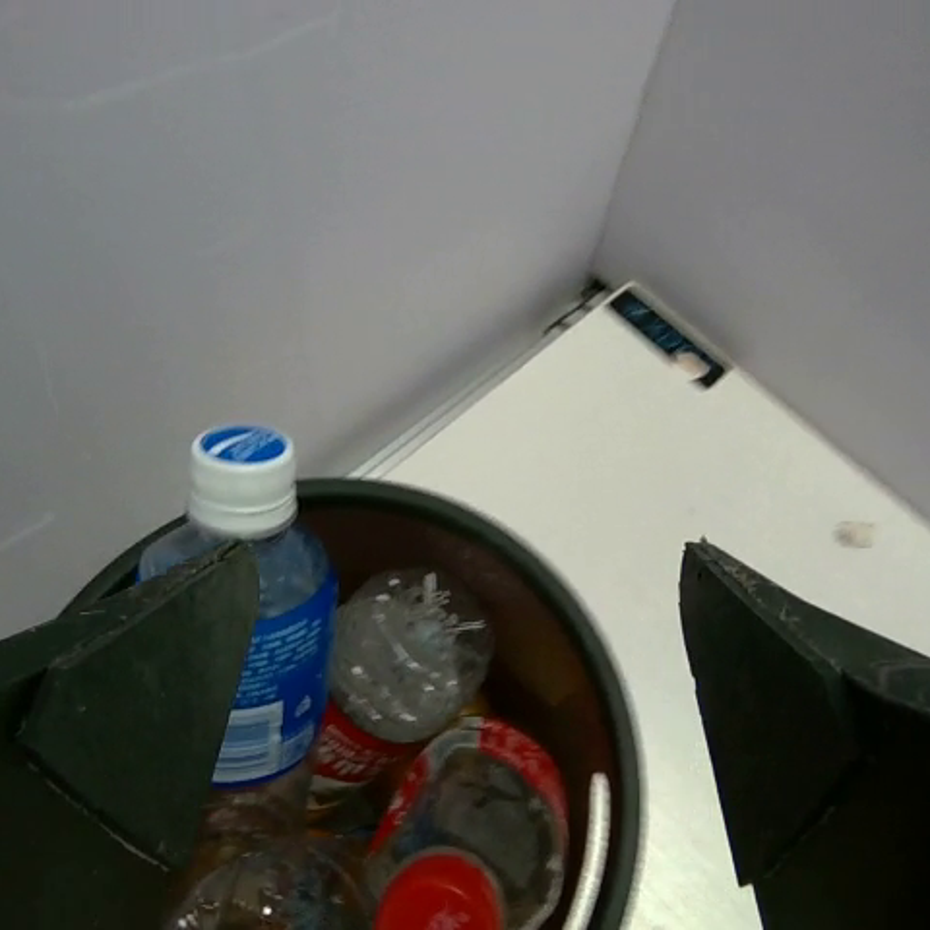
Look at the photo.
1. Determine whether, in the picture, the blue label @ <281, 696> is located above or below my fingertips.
Below
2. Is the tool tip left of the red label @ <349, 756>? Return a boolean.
False
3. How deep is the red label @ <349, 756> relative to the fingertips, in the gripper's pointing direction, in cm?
2
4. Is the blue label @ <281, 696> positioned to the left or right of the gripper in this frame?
left
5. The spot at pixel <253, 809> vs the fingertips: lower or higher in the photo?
Lower
